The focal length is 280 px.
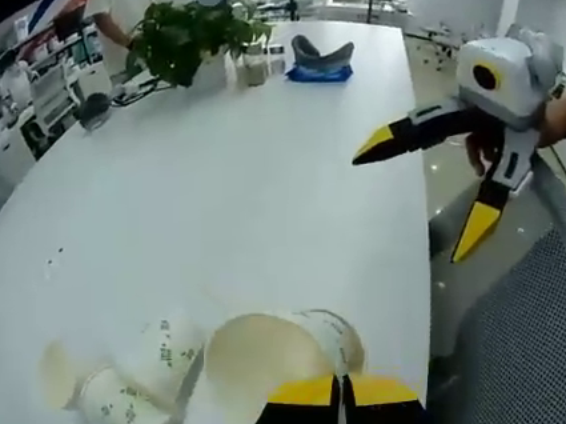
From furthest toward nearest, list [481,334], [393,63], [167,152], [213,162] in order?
[393,63] → [167,152] → [213,162] → [481,334]

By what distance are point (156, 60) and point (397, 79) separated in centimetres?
67.0

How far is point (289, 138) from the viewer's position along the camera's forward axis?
51.5 centimetres

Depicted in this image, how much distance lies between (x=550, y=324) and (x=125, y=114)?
3.438ft

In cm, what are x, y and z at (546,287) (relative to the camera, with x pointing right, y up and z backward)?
(23.3, -6.3, -16.3)

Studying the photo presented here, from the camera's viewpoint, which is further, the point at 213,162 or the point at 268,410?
the point at 213,162

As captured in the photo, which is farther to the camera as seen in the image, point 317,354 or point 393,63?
point 393,63

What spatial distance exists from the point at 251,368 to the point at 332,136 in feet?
1.513

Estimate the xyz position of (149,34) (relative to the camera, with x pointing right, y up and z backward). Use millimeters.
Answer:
(-350, 437, -538)

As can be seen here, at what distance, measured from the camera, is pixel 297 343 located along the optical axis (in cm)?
10.5

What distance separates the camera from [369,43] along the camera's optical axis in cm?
104.3

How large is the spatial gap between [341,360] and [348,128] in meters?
0.486

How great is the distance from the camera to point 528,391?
0.435ft

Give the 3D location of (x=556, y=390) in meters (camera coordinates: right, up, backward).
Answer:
(0.208, -0.138, -0.106)

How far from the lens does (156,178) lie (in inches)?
19.20

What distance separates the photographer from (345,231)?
354mm

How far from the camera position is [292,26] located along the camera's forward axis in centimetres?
143.9

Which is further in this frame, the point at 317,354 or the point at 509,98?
the point at 509,98

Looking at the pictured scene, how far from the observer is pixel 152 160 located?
1.746 ft

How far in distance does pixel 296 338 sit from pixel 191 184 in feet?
1.302

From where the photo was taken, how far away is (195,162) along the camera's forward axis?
0.501 m

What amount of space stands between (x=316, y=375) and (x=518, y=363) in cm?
21.3

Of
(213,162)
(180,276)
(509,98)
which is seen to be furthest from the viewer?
(213,162)
